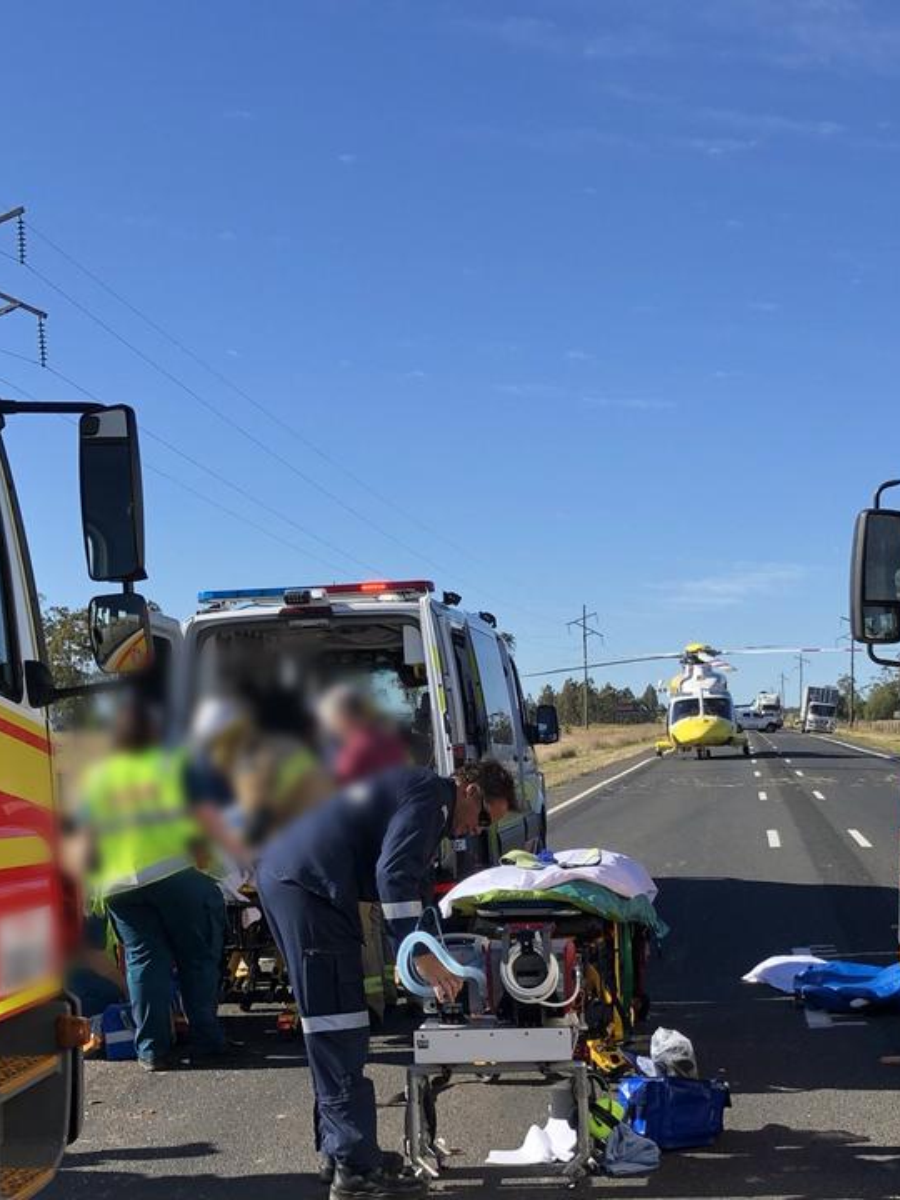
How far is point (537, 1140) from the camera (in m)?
5.410
